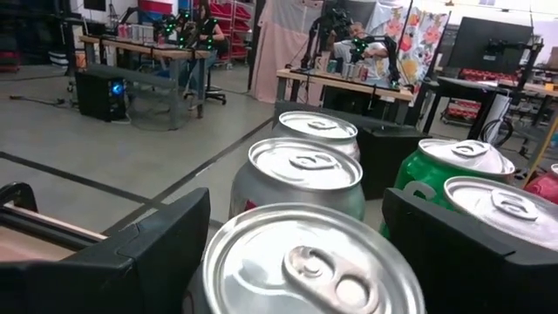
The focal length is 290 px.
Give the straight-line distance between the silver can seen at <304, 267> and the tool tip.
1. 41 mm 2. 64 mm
1

